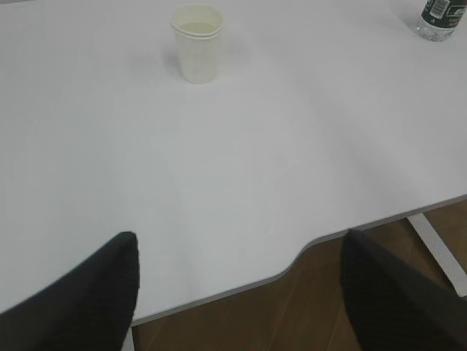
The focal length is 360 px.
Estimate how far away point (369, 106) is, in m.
0.516
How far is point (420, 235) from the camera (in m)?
1.222
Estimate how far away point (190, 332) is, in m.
1.010
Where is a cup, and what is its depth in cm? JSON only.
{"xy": [198, 43], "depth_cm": 47.0}
